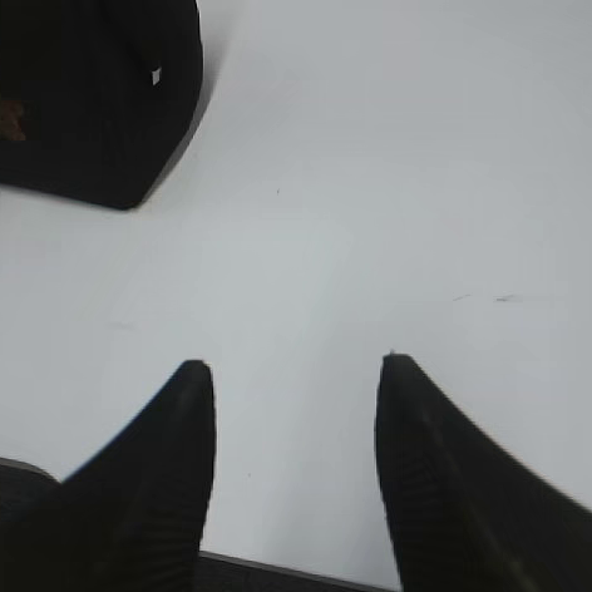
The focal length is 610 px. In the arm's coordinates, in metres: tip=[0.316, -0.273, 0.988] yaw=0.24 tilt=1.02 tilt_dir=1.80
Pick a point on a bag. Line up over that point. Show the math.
Bag: at (58, 97)
Spot straight below the gripper: (284, 576)
Gap right in the image ≈ -0.127 m
Gap up in the image ≈ 0.233 m
Image right, in the arm's axes = (cos(yaw), sin(yaw)) = (cos(0.24), sin(0.24)) = (0.971, 0.238)
Image up, in the arm's axes = (-sin(yaw), cos(yaw)) = (-0.238, 0.971)
Move = gap right * image right + gap up * image up = -0.127 * (0.971, 0.238) + 0.233 * (-0.238, 0.971) = (-0.179, 0.196) m
Target = tip + move = (0.316, -0.273) + (-0.179, 0.196) = (0.137, -0.077) m
Length of the move = sqrt((-0.179)^2 + 0.196^2) = 0.265 m
Already lined up (within 0.02 m)? 0.265 >= 0.02, so no
